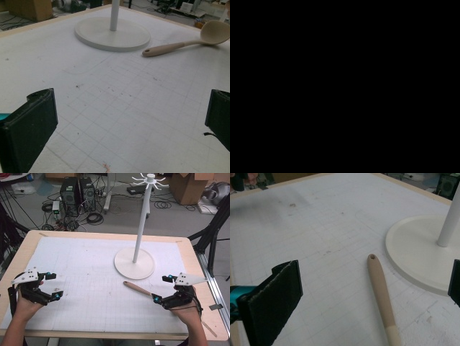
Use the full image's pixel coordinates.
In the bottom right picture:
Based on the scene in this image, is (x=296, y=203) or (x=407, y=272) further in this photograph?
(x=296, y=203)

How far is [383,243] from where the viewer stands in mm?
300

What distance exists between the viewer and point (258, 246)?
33.3 centimetres

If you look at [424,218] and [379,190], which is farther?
[379,190]

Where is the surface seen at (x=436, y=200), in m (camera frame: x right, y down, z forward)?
(0.253, -0.163, 0.408)

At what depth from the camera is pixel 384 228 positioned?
33.7 centimetres

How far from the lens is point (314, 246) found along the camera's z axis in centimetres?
31.5

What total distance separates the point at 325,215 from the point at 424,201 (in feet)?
0.89

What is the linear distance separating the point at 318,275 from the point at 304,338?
98 mm

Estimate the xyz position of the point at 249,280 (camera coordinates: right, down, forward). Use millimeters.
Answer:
(-155, 35, 268)

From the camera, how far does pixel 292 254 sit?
0.30 m

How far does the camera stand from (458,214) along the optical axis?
0.23 meters

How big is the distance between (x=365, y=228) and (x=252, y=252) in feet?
0.76

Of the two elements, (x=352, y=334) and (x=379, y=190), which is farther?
(x=379, y=190)

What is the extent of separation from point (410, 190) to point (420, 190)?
0.03 meters

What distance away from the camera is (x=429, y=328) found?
0.18 metres

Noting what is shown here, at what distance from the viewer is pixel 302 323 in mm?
204
